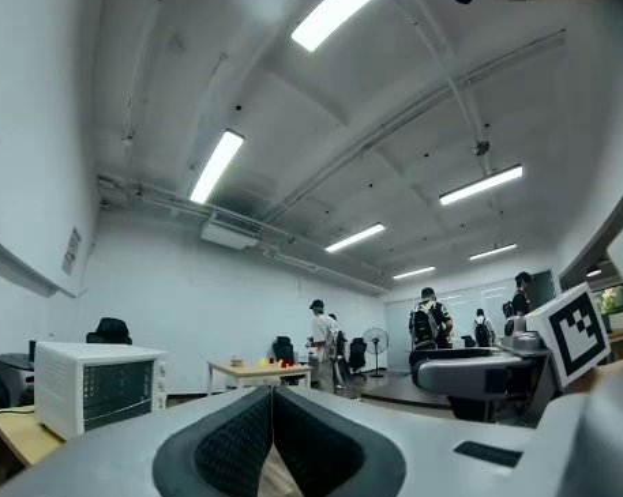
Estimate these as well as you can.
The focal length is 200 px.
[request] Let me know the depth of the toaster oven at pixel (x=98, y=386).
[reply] about 0.40 m
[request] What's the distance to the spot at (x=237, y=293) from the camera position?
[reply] about 3.57 m
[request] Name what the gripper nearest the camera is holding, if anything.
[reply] Nothing
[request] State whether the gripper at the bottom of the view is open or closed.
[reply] Closed, or nearly closed
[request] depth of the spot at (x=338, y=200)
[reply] about 3.95 m
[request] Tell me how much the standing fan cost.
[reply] Can't tell from the photo
